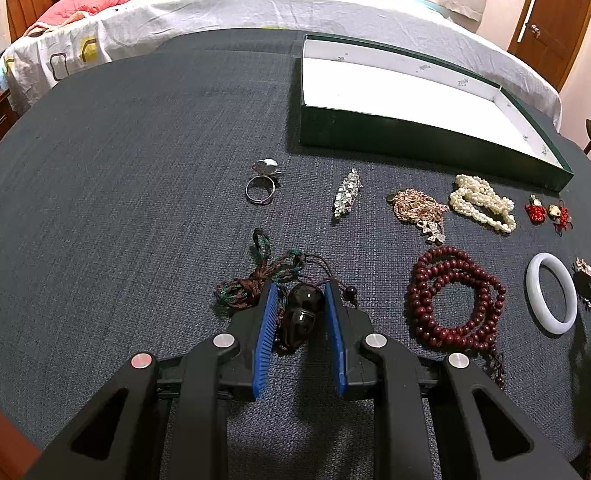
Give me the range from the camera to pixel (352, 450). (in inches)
roughly 3.7 in
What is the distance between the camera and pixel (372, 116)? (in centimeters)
roughly 16.7 cm
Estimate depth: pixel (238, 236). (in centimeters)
roughly 15.0 cm
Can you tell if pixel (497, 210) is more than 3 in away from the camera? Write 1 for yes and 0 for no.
1
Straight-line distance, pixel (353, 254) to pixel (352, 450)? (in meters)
roughly 0.104 m
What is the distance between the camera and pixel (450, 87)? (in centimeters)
roughly 31.0 cm
